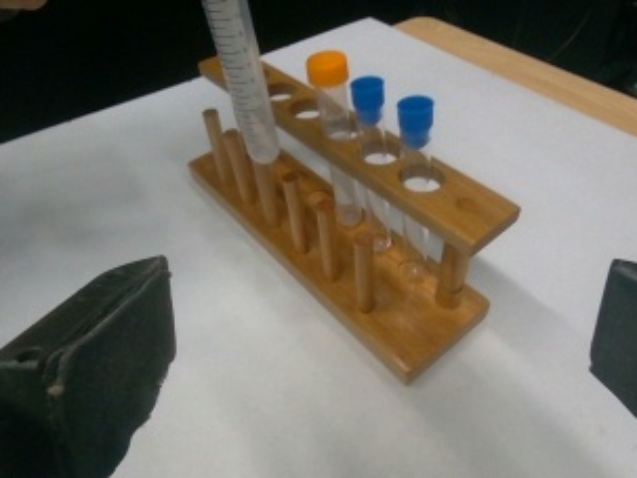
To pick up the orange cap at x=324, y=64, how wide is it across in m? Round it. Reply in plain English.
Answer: The span of the orange cap at x=324, y=64 from edge to edge is 0.02 meters.
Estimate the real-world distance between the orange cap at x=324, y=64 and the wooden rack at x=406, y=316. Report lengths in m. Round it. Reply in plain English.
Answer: The distance of the orange cap at x=324, y=64 from the wooden rack at x=406, y=316 is about 0.14 meters.
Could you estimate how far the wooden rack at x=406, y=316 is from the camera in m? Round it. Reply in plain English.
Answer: From the viewpoint of this photo, the wooden rack at x=406, y=316 is 0.25 meters away.
